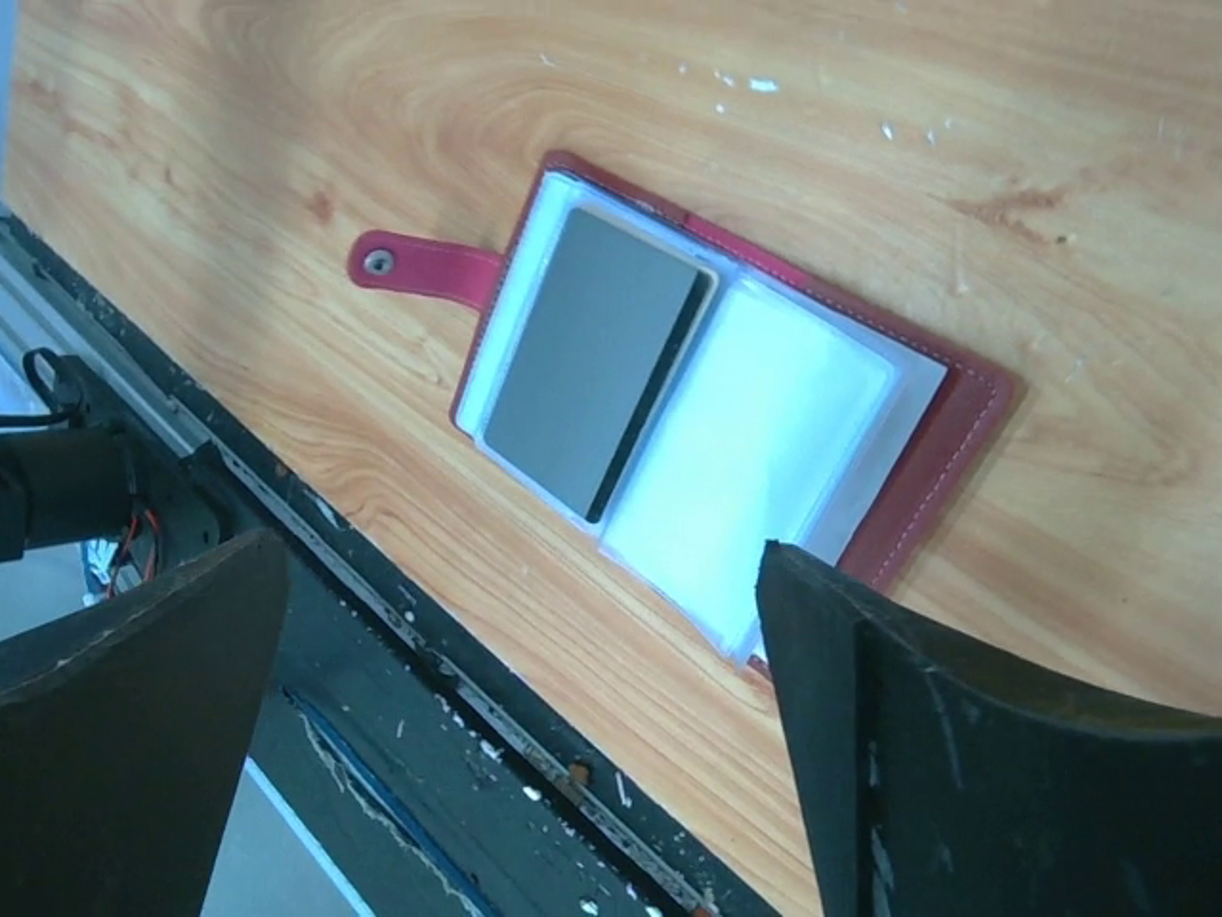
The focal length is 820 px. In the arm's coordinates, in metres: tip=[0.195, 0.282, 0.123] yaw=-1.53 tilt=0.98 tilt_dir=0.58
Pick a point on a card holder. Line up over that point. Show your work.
Card holder: at (961, 402)
Where the gripper would land: (747, 495)
Offset right in the image ≈ 0.051 m
Offset up in the image ≈ 0.026 m
Image right, in the arm's axes = (cos(yaw), sin(yaw)) = (cos(-1.53), sin(-1.53)) = (0.041, -0.999)
Image up, in the arm's axes = (-sin(yaw), cos(yaw)) = (0.999, 0.041)
Move = offset right × image right + offset up × image up = 0.051 × (0.041, -0.999) + 0.026 × (0.999, 0.041) = (0.028, -0.050) m
Goal = tip + move = (0.195, 0.282) + (0.028, -0.050) = (0.223, 0.232) m
Length of the move = √(0.028² + (-0.050)²) = 0.057 m
Lined up already (within 0.02 m)? 0.057 ≥ 0.02, so no
